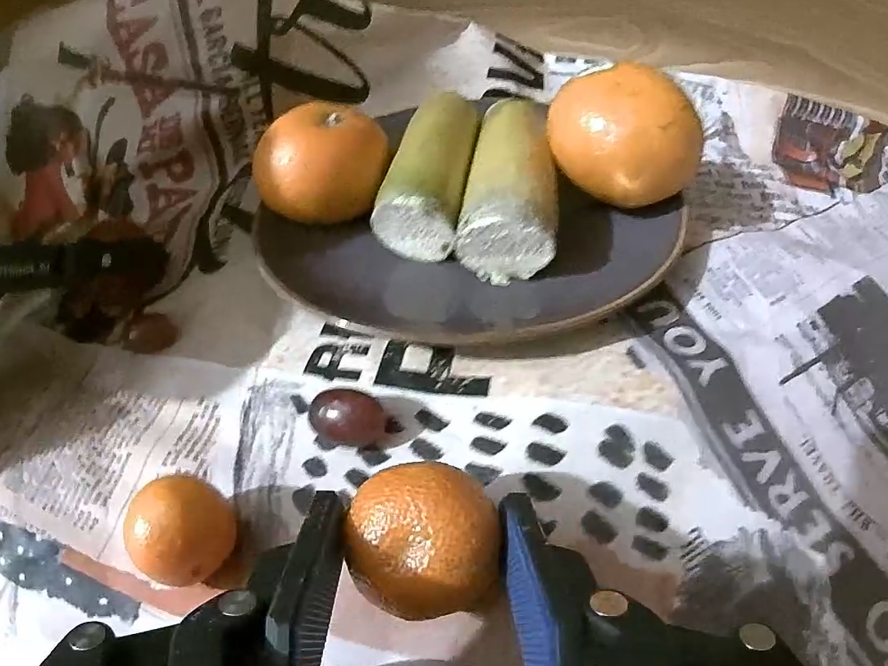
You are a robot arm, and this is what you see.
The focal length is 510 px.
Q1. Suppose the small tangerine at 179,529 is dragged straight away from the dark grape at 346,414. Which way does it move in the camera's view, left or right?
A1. Left.

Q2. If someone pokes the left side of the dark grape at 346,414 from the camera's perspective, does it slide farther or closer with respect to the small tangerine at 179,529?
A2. Farther.

